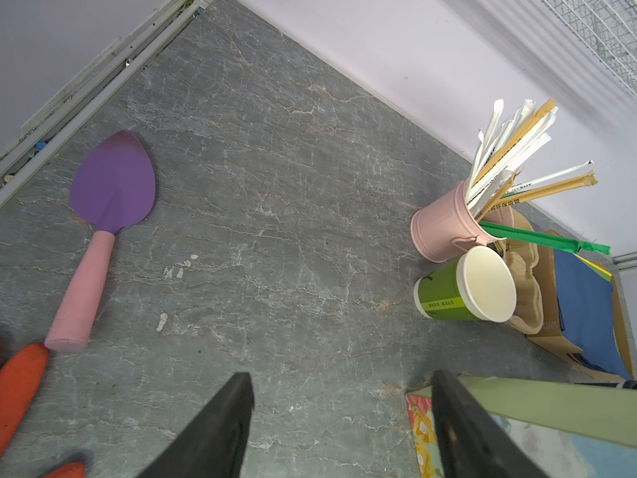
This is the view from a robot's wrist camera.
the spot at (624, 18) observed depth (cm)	24
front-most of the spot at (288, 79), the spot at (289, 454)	spot at (289, 454)
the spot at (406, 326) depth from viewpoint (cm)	38
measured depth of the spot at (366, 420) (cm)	32
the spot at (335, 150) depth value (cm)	44
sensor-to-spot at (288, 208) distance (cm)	38
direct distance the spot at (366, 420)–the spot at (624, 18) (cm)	48
